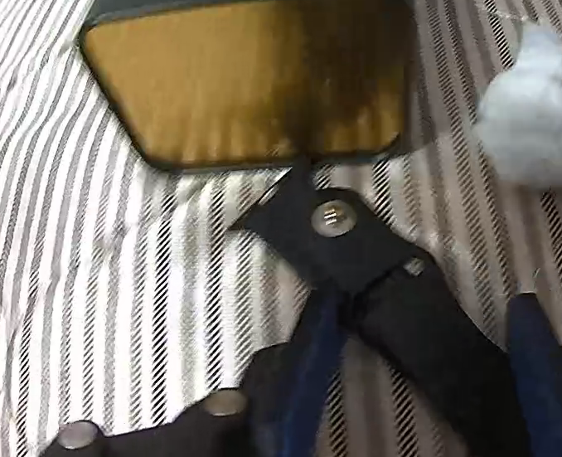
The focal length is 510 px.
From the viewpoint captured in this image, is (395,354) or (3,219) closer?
(395,354)

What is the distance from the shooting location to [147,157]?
0.493 feet

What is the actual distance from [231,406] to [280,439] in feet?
0.035

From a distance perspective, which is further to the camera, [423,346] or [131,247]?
[131,247]

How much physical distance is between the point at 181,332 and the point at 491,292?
0.083 metres

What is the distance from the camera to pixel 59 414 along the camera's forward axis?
132 millimetres

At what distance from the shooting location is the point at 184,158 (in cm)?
14.9

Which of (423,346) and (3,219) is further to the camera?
(3,219)

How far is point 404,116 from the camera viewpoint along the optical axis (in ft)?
0.423

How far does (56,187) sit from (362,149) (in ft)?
0.350

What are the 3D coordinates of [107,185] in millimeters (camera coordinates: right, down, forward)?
(-58, -13, 162)

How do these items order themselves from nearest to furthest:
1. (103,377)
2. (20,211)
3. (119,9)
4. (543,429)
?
(543,429) → (119,9) → (103,377) → (20,211)

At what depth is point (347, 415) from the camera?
4.64 inches

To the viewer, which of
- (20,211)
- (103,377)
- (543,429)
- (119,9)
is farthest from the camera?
(20,211)

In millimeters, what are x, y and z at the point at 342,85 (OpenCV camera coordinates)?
(14, -34, 118)

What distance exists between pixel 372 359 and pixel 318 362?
0.027 metres

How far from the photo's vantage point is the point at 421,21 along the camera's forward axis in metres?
0.171

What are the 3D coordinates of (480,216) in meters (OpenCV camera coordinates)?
(0.055, -0.003, 0.133)

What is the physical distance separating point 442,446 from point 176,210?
98 mm

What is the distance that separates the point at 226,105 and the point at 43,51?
0.444 ft

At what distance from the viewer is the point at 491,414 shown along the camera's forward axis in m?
0.107

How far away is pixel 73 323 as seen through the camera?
0.143 metres

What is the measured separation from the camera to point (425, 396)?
11.5 cm
